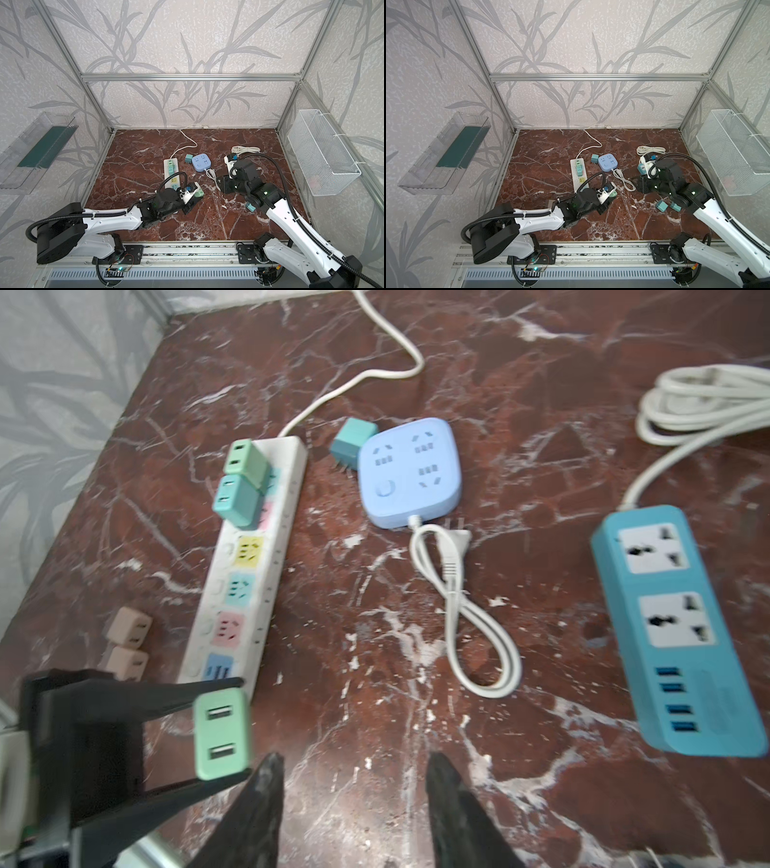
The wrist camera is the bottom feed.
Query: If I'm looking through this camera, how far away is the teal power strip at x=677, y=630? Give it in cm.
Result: 24.2 centimetres
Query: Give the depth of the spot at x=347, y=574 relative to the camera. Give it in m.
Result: 0.349 metres
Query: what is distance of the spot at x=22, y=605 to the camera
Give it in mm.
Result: 478 millimetres
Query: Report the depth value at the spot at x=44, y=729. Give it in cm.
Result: 14.0 centimetres
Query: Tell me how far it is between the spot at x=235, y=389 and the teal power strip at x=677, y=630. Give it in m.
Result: 0.592 metres
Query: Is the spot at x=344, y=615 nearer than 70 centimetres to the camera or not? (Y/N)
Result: Y
